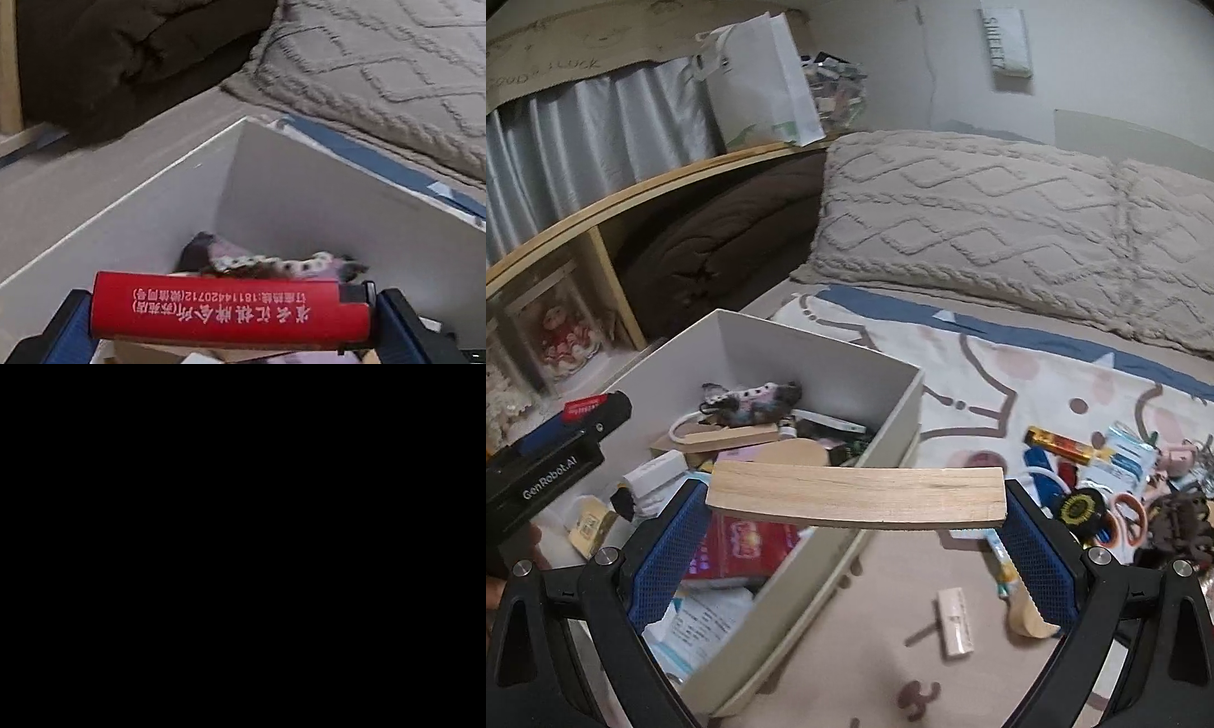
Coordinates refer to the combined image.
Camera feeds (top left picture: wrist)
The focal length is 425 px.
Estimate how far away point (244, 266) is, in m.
0.285
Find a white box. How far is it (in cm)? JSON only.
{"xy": [373, 214], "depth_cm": 29.1}
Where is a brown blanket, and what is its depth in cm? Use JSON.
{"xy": [153, 22], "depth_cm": 42.6}
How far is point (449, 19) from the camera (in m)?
0.588
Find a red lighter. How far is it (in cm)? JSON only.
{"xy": [222, 309], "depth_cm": 10.5}
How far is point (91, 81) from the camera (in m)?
0.402
